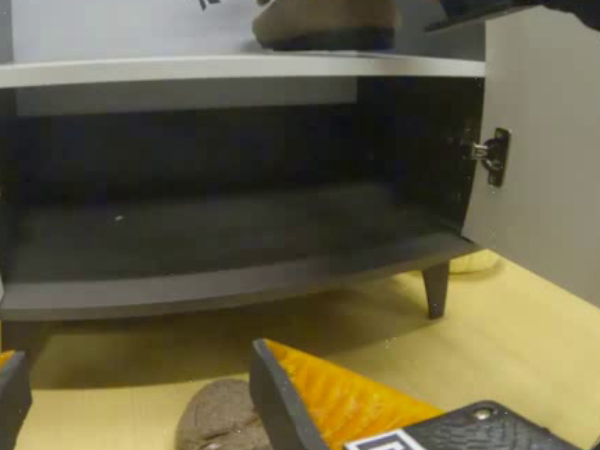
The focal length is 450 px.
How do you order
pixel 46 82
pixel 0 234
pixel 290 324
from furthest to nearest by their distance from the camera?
pixel 290 324, pixel 0 234, pixel 46 82

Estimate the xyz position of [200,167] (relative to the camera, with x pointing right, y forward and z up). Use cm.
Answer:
(-13.7, 59.7, 9.0)

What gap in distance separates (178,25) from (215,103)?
0.133m

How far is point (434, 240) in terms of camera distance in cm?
47.5

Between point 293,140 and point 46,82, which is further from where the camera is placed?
point 293,140

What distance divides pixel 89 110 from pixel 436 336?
1.795ft

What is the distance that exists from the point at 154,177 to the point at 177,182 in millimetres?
32

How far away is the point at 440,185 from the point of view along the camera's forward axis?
52.9 cm

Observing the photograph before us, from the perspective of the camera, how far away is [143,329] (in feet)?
1.547

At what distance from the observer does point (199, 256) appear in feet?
1.342

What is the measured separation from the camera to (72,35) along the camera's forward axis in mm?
469

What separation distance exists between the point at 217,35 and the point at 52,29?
0.758 ft

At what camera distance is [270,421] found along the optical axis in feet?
0.448

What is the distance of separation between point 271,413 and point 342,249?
0.315 metres

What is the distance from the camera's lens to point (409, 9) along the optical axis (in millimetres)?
524

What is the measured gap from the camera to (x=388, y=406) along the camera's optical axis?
0.394ft

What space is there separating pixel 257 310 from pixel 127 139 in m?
0.303

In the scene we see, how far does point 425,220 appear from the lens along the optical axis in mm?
524

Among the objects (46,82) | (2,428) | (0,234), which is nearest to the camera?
(2,428)

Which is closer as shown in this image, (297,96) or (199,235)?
(199,235)

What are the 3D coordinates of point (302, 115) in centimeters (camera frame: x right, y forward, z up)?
(0.7, 63.9, 17.8)

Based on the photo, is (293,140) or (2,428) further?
(293,140)

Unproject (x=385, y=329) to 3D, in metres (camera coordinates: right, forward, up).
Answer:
(0.111, 0.524, -0.144)
